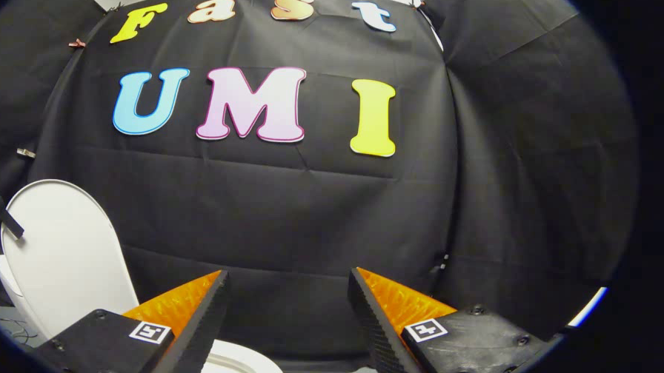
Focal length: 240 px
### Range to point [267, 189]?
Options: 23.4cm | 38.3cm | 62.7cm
62.7cm

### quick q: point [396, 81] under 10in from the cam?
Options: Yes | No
No

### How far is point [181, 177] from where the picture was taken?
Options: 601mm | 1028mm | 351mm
601mm

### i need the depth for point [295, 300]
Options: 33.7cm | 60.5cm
60.5cm

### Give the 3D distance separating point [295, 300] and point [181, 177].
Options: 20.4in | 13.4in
20.4in

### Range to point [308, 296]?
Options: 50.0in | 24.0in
24.0in

